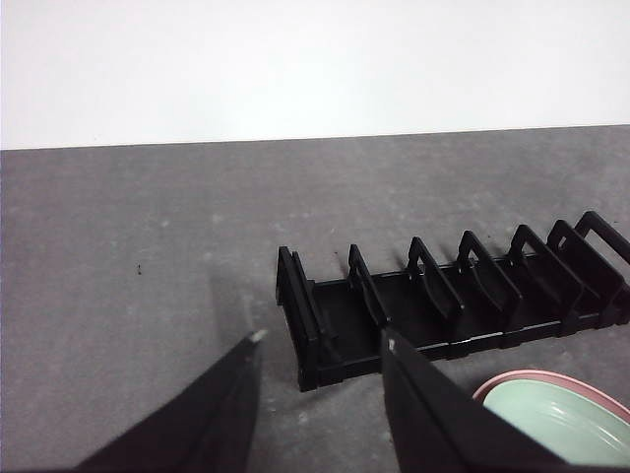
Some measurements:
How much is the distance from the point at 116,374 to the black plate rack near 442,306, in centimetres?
32 centimeters
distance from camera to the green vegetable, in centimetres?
no green vegetable in view
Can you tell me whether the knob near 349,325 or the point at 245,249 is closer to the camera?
can't see any knob
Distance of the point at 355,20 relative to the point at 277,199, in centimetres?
30 centimeters
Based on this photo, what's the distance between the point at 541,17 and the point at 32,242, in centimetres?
84 centimeters
